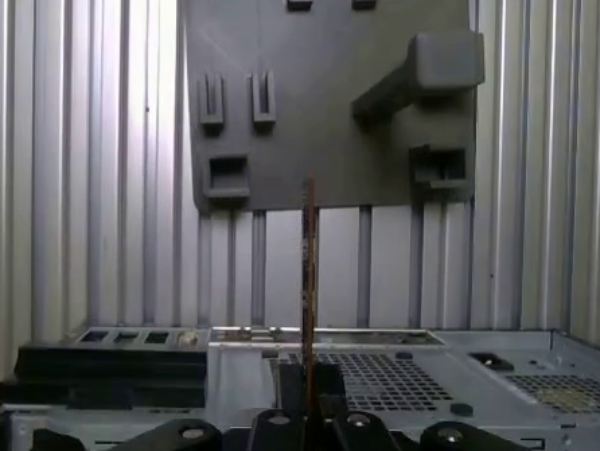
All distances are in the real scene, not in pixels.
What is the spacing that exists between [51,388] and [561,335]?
0.349 metres

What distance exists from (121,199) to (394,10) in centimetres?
23.7

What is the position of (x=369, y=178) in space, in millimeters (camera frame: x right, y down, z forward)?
(49, -34, 388)

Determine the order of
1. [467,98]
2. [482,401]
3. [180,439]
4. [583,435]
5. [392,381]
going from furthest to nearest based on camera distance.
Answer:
[467,98] → [392,381] → [482,401] → [583,435] → [180,439]

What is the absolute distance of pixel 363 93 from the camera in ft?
1.256

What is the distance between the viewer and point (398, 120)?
38.8 cm

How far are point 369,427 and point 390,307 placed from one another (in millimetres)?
294

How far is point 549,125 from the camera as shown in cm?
41.1

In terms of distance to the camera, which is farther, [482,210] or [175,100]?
[482,210]

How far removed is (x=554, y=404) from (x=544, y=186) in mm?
195

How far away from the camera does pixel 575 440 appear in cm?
23.9

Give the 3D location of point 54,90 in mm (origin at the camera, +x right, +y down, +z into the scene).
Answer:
(-172, -94, 359)

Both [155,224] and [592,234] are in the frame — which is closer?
[155,224]

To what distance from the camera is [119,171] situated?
368 mm

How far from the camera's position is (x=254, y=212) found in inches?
15.07

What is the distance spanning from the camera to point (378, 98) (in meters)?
0.323

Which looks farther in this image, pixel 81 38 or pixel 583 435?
pixel 81 38

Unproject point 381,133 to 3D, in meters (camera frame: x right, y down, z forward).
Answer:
(0.058, -0.066, 0.387)

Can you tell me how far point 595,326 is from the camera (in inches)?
16.61

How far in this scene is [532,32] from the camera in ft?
1.331

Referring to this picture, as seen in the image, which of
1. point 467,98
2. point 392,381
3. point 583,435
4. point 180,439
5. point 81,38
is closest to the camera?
point 180,439

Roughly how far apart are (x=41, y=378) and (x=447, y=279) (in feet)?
0.939

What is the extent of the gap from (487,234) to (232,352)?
0.694ft
